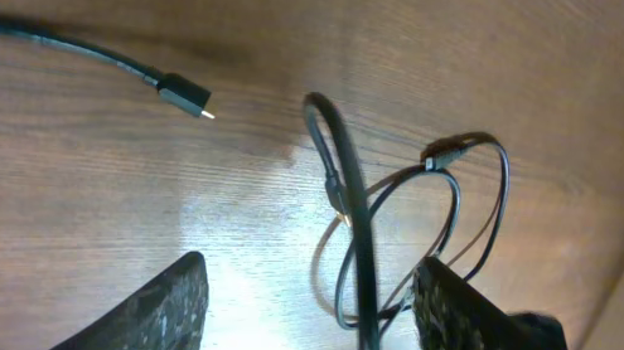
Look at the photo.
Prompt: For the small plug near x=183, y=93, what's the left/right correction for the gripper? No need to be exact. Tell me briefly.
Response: Looks like 66 mm left.

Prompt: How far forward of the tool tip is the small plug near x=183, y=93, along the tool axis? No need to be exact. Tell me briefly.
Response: That'd be 115 mm.

